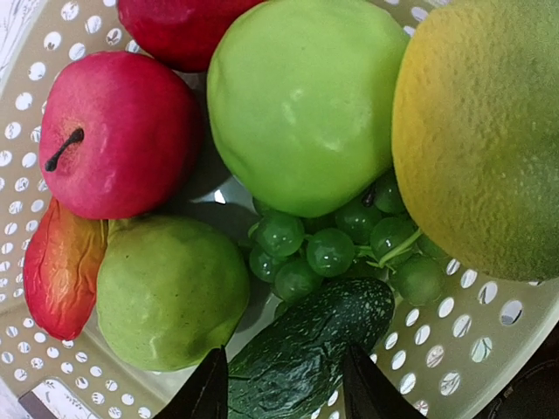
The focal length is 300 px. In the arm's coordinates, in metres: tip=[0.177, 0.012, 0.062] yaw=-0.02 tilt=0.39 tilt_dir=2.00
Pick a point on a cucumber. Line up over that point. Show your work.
Cucumber: at (286, 371)
Where the gripper would land: (284, 360)
Error right in the image ≈ 0.002 m
Error up in the image ≈ 0.002 m
Image right, in the arm's axes = (cos(yaw), sin(yaw)) = (cos(-0.02), sin(-0.02)) = (1.000, -0.020)
Image up, in the arm's axes = (-sin(yaw), cos(yaw)) = (0.020, 1.000)
Move = error right * image right + error up * image up = 0.002 * (1.000, -0.020) + 0.002 * (0.020, 1.000) = (0.002, 0.002) m
Target = tip + move = (0.177, 0.012) + (0.002, 0.002) = (0.179, 0.014) m
Distance to move = sqrt(0.002^2 + 0.002^2) = 0.003 m
Lined up before the move (within 0.02 m)? 0.003 < 0.02, so yes
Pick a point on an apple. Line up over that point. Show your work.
Apple: at (123, 131)
Where the gripper would land: (284, 360)
Error right in the image ≈ -0.050 m
Error up in the image ≈ 0.079 m
Image right, in the arm's axes = (cos(yaw), sin(yaw)) = (cos(-0.02), sin(-0.02)) = (1.000, -0.020)
Image up, in the arm's axes = (-sin(yaw), cos(yaw)) = (0.020, 1.000)
Move = error right * image right + error up * image up = -0.050 * (1.000, -0.020) + 0.079 * (0.020, 1.000) = (-0.048, 0.080) m
Target = tip + move = (0.177, 0.012) + (-0.048, 0.080) = (0.129, 0.092) m
Distance to move = sqrt((-0.048)^2 + 0.080^2) = 0.093 m
Lined up before the move (within 0.02 m)? 0.093 >= 0.02, so no
